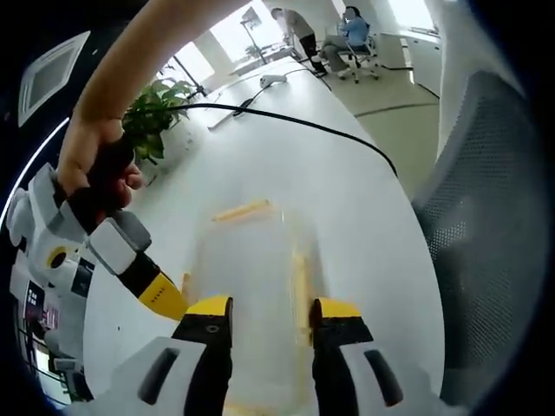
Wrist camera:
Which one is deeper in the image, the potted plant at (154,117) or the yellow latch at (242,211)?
potted plant
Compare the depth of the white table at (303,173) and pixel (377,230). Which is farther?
white table at (303,173)
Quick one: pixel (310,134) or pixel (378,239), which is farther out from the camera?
pixel (310,134)
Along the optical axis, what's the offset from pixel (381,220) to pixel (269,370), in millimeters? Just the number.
-40
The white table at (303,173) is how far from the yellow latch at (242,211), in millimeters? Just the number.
108
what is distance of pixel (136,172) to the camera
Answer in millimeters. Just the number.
152
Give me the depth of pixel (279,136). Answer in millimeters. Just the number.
354
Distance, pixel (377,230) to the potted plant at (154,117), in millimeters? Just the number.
617
